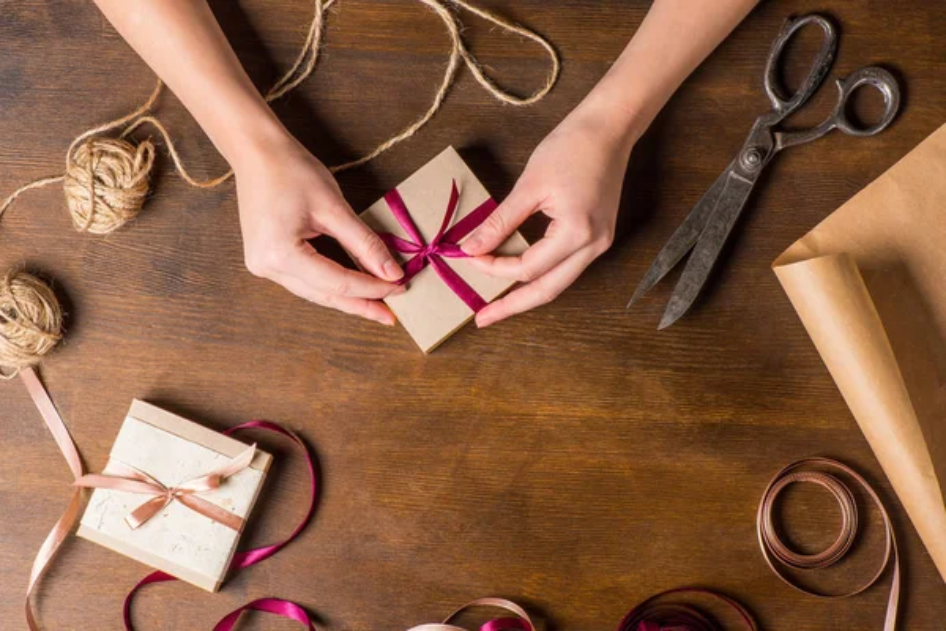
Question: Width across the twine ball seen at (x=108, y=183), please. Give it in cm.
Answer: 5.6 centimeters

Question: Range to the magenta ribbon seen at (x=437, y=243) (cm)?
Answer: 75.8 centimeters

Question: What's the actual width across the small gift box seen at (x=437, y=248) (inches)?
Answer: 3.3 inches

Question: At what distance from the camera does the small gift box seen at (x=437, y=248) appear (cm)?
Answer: 75.6 centimeters

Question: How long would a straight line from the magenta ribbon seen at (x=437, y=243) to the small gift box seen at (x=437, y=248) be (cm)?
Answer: 0.3 centimeters

